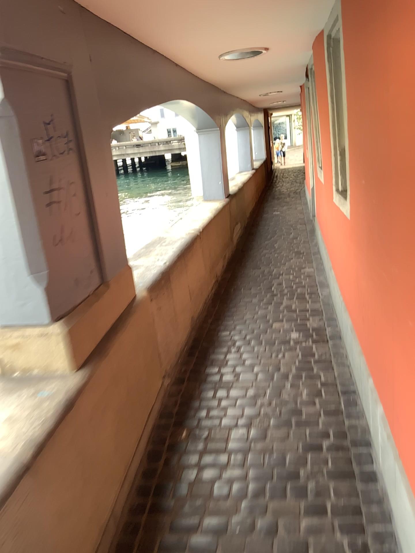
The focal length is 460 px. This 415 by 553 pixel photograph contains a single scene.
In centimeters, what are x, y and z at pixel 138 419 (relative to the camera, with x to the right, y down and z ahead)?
(-34, 74, 230)

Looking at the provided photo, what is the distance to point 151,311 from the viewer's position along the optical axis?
2699 mm

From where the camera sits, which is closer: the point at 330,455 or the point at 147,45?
the point at 330,455

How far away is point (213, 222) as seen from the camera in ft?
15.4

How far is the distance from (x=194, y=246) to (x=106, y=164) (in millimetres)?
1716

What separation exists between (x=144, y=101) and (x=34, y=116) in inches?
55.7

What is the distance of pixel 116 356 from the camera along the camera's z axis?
206 cm

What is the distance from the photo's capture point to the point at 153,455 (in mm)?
2244

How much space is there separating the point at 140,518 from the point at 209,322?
6.55 feet

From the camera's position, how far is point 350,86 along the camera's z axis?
2041 millimetres

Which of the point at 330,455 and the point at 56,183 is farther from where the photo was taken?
the point at 330,455

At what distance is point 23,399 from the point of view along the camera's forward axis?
5.11ft

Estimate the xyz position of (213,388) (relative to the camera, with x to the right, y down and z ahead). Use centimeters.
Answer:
(4, 71, 278)

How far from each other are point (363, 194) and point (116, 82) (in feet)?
4.77

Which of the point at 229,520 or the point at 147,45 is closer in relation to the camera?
the point at 229,520

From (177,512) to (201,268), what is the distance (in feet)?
7.74

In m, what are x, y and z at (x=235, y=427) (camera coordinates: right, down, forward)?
(0.15, 0.82, 2.39)

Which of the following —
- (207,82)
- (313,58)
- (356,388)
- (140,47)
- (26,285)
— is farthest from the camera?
(207,82)

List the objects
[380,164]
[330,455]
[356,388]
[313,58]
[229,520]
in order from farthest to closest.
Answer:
[313,58], [356,388], [330,455], [229,520], [380,164]

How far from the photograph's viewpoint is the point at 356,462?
2.05 m

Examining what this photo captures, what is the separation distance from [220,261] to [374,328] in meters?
2.94

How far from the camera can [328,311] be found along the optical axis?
3.33 m

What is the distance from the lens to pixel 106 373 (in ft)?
6.29
